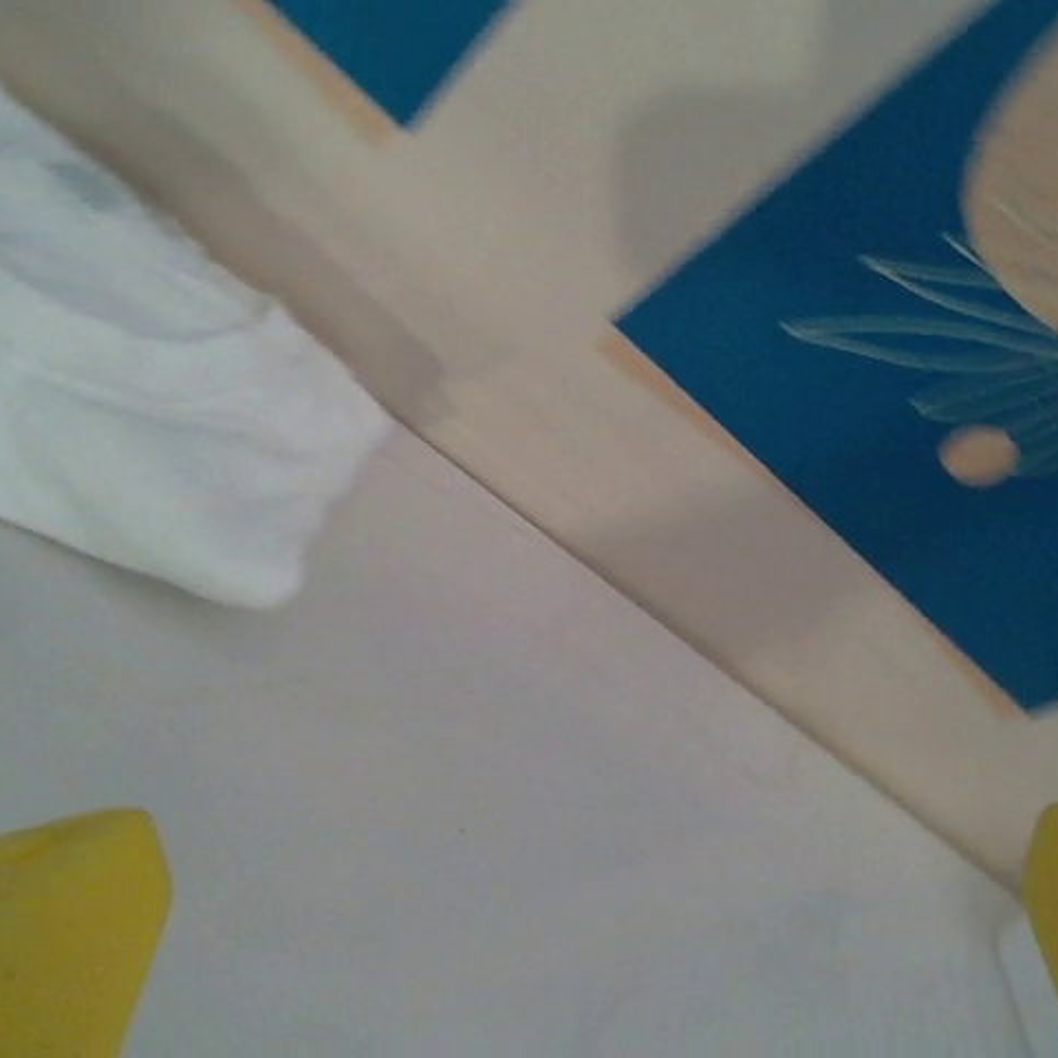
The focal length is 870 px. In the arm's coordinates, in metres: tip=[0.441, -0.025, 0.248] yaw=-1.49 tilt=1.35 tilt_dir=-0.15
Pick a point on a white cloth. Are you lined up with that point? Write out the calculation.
White cloth: at (78, 373)
Where the gripper would land if it went straight down: below the image
Gap right in the image ≈ -0.074 m
Gap up in the image ≈ 0.209 m
Image right, in the arm's axes = (cos(yaw), sin(yaw)) = (cos(-1.49), sin(-1.49)) = (0.081, -0.997)
Image up, in the arm's axes = (-sin(yaw), cos(yaw)) = (0.997, 0.081)
Move = gap right × image right + gap up × image up = -0.074 × (0.081, -0.997) + 0.209 × (0.997, 0.081) = (0.202, 0.091) m
New position = tip + move = (0.441, -0.025) + (0.202, 0.091) = (0.643, 0.066) m
Distance to move = √(0.202² + 0.091²) = 0.222 m
Lined up (within 0.02 m)? 0.222 ≥ 0.02, so no
